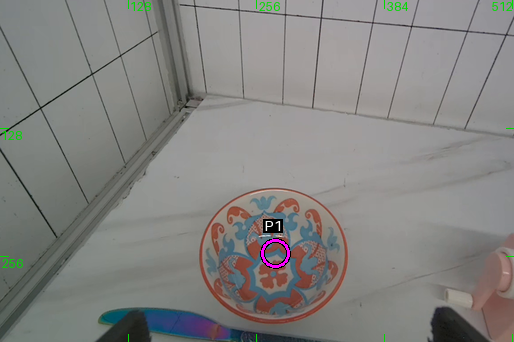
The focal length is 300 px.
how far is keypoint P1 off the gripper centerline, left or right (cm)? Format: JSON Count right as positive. {"right_cm": 0.4}
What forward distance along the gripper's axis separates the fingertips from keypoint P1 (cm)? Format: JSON {"answer_cm": 14.5}
